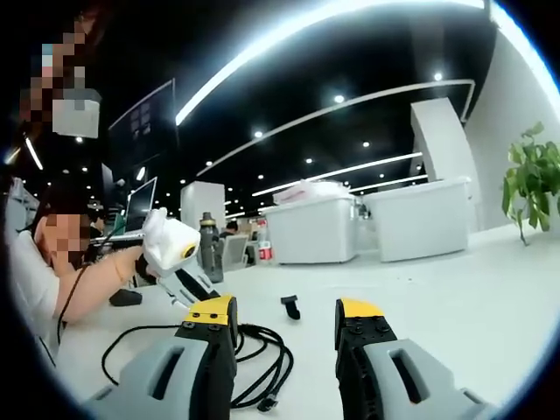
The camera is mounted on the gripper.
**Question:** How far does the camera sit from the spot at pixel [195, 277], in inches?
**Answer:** 9.5

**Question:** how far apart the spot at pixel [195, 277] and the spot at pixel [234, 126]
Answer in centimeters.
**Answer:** 331.2

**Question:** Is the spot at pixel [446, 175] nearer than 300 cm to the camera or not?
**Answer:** Yes.

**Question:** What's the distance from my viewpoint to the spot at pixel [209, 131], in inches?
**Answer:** 118.8

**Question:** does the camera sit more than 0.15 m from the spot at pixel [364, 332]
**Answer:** No.

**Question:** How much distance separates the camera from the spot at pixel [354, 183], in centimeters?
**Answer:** 522.6

